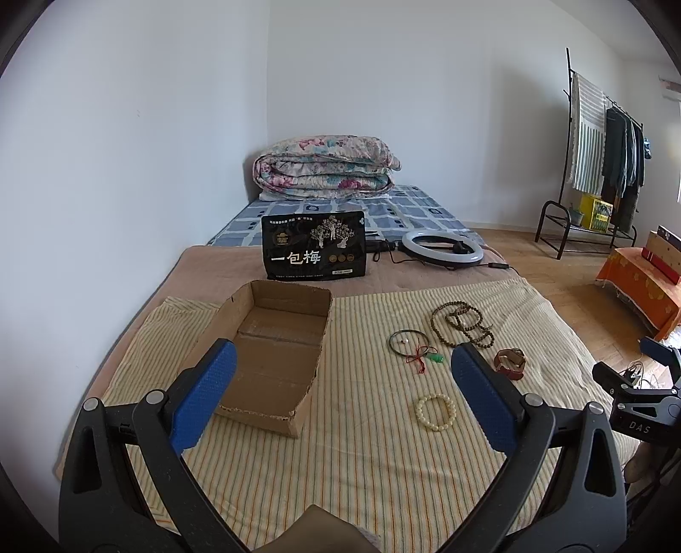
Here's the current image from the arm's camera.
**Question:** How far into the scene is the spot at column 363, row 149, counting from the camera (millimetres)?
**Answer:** About 1180 mm.

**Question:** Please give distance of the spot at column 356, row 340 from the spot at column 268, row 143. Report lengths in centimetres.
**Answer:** About 158.5 cm.

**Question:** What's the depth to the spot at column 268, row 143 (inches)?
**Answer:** About 62.2 in.

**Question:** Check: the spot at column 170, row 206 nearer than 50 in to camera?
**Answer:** Yes.

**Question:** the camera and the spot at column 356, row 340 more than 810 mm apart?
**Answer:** No.

